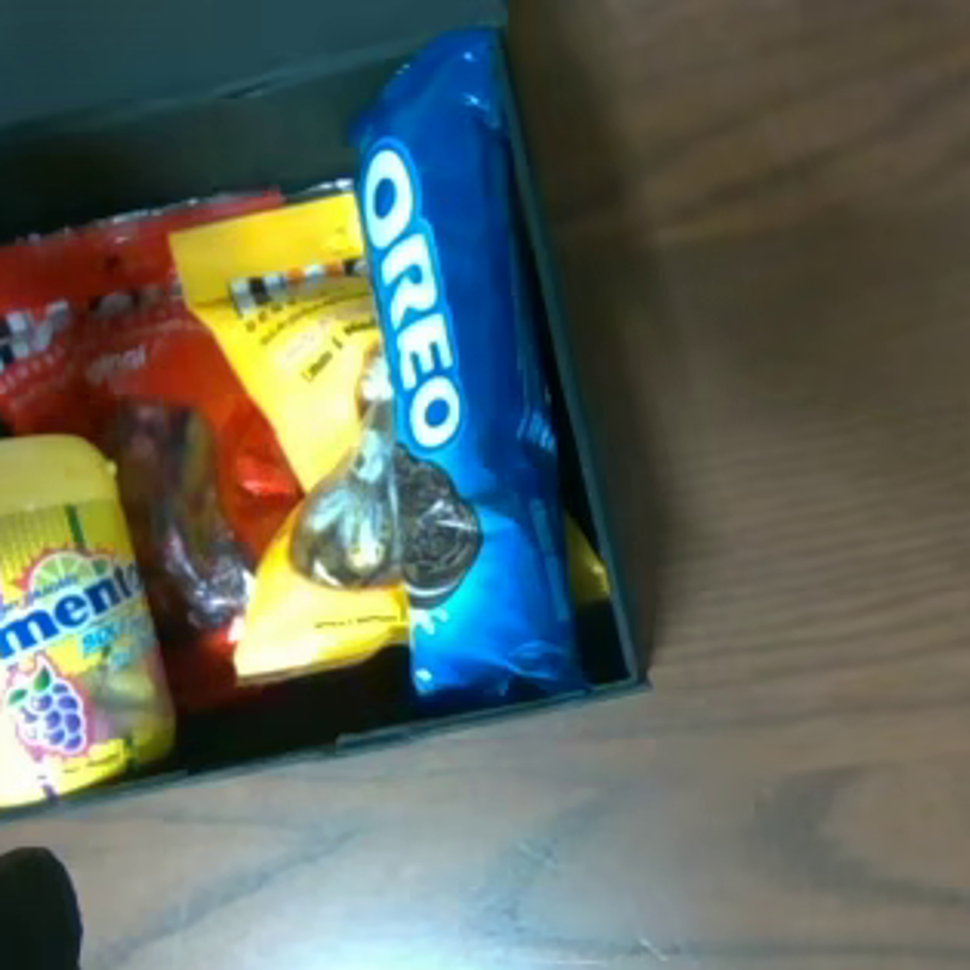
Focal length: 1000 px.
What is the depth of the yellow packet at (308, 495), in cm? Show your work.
Actual span ≈ 13.8 cm
Edge pixels: (264, 213), (335, 666)
Apparent span = √((335 − 264)² + (666 − 213)²) = 459 px
Distance from the camera = focal length × actual span / apparent span = 1000 × 13.8 / 459 = 30.1 cm
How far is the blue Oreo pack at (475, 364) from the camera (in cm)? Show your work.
Actual span ≈ 3.7 cm
Edge pixels: (394, 374), (541, 357)
Apparent span = √((541 − 394)² + (374 − 357)²) = 148 px
Distance from the camera = focal length × actual span / apparent span = 1000 × 3.7 / 148 = 25.0 cm
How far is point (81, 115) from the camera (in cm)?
26.5
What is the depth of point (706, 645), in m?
0.320
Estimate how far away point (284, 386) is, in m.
0.296
